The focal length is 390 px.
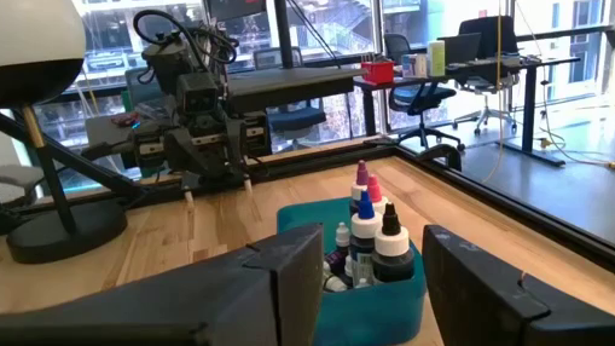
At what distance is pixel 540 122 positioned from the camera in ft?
11.611

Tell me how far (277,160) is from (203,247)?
33.3cm

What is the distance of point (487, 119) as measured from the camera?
12.018 feet

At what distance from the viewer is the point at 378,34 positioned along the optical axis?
11.575 ft

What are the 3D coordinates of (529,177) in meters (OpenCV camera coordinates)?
(1.565, 0.030, 2.629)

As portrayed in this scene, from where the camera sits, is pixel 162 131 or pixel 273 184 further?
pixel 273 184

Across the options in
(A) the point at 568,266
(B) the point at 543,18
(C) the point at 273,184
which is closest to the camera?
(A) the point at 568,266

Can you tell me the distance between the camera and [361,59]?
3.486 m

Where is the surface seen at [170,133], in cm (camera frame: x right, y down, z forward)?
(-17.2, -5.0, 51.4)

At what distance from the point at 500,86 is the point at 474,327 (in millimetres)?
3215

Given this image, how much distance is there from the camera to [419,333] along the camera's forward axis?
331 mm

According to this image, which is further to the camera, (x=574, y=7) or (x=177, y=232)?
(x=574, y=7)

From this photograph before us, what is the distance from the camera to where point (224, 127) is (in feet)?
1.852

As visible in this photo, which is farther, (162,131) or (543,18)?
(543,18)

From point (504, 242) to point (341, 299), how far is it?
0.252m

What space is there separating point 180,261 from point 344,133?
2.876 m

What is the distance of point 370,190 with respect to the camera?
365mm

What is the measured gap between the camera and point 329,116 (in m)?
3.241

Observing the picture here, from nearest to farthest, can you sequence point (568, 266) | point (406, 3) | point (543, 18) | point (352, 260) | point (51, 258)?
point (352, 260), point (568, 266), point (51, 258), point (406, 3), point (543, 18)

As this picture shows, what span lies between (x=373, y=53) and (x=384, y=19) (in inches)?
12.52

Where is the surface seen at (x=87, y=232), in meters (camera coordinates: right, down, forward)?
(-0.315, 0.086, 0.591)

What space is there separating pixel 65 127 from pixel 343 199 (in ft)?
10.451

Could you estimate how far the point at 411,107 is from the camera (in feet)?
10.557
